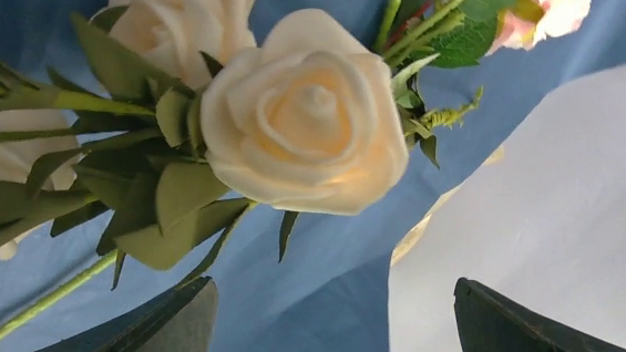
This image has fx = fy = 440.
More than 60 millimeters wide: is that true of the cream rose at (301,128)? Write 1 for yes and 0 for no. 0
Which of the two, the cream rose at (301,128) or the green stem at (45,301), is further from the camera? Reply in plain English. Of the pair the cream rose at (301,128) and the green stem at (45,301), the one farther out is the green stem.
